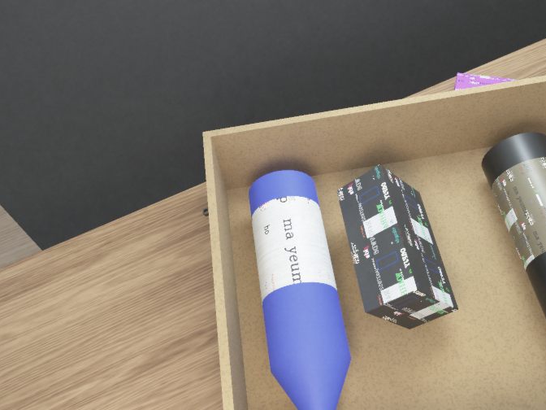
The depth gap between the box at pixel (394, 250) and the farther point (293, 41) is 0.456 meters.
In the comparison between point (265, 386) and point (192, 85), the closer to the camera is point (265, 386).
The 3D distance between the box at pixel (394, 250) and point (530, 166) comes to 0.209 meters.
